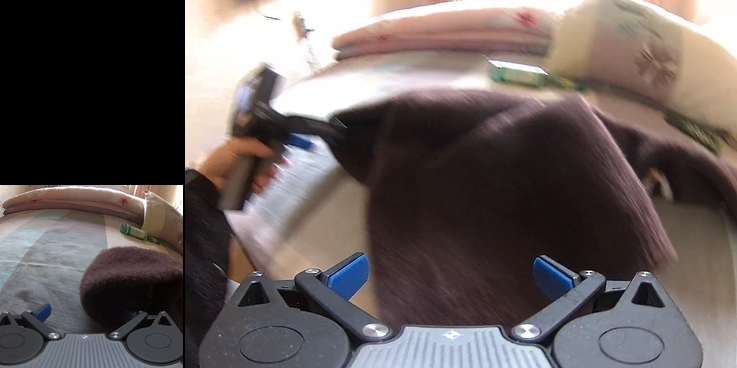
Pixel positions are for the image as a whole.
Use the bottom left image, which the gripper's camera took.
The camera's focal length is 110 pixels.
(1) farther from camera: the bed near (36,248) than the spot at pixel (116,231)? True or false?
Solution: False
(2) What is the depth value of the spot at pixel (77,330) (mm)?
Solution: I'd say 165 millimeters.
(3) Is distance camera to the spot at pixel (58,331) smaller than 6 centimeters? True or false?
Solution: False
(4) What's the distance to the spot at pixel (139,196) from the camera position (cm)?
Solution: Looks like 165 centimeters.
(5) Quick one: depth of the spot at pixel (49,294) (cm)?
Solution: The depth is 21 centimeters.
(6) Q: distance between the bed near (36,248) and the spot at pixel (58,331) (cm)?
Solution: That's roughly 27 centimeters.
